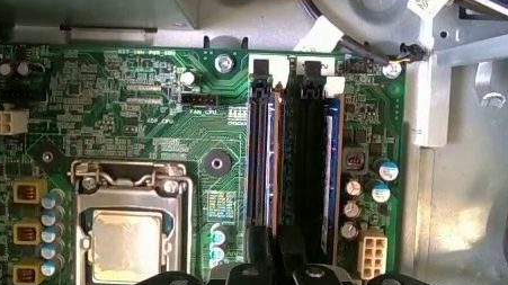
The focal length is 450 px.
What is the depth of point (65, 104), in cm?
19.4
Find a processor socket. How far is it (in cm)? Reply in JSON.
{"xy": [134, 206], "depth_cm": 19.2}
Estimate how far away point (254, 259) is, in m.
0.139
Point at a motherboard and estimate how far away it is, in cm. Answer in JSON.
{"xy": [52, 176], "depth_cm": 19.6}
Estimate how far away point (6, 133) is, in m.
0.186
